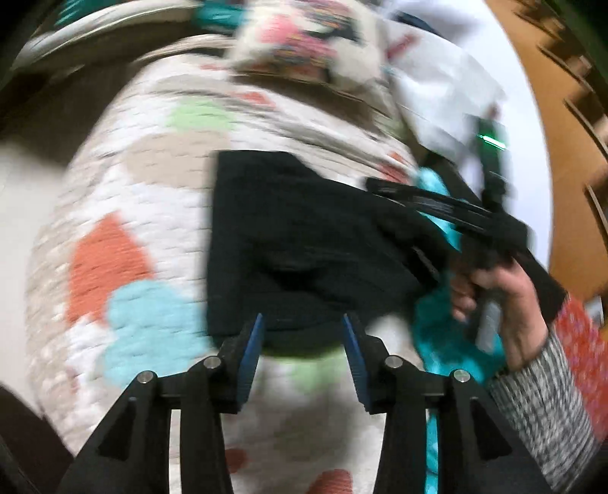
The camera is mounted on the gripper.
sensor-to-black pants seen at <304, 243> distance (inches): 9.0
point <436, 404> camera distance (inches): 2.4
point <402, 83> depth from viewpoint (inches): 18.9
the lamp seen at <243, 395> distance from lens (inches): Not in this picture.
